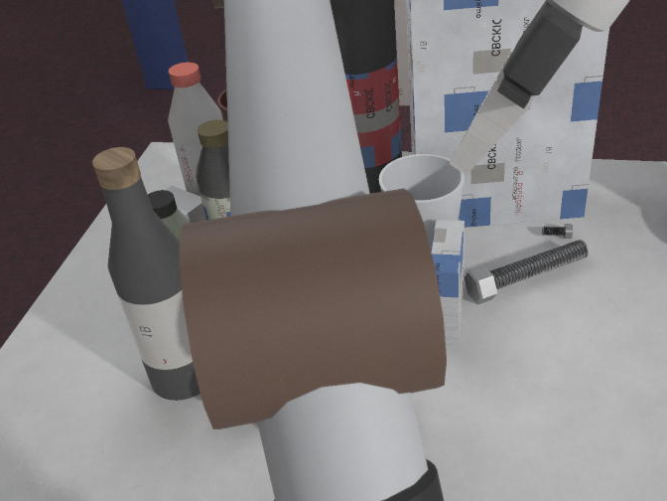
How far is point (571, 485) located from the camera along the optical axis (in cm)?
58.3

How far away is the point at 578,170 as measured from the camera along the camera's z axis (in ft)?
2.603

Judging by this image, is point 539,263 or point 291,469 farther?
point 539,263

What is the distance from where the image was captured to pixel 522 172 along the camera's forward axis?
79.4cm

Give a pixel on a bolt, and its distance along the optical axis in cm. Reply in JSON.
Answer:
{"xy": [524, 269], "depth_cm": 74.4}

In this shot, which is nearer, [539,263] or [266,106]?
[266,106]

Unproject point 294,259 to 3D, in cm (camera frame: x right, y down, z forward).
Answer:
(-1.3, 0.3, 27.0)

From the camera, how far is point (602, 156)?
215.2 cm

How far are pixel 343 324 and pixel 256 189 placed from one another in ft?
0.254

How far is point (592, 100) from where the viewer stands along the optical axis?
74.3cm

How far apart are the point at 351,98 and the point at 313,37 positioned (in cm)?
43.9

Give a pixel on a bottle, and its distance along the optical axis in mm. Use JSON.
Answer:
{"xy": [147, 276], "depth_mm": 602}

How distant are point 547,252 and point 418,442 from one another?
50.0cm

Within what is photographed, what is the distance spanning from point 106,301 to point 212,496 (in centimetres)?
27.3

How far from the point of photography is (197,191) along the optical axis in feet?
2.810

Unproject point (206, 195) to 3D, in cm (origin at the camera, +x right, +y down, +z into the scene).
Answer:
(-12.3, -5.4, 76.4)

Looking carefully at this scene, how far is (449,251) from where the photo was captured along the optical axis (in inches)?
26.50

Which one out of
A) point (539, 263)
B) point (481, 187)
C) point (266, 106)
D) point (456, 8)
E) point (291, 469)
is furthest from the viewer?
point (481, 187)

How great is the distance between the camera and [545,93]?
0.737 meters

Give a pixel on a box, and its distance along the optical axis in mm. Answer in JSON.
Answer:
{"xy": [450, 273], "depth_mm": 653}
